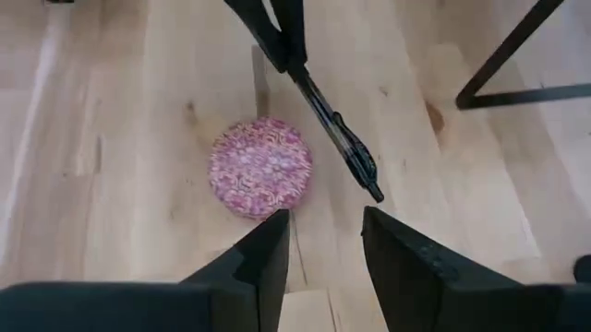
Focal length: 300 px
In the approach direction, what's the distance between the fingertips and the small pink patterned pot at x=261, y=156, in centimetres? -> 6.9
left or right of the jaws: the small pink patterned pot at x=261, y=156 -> left
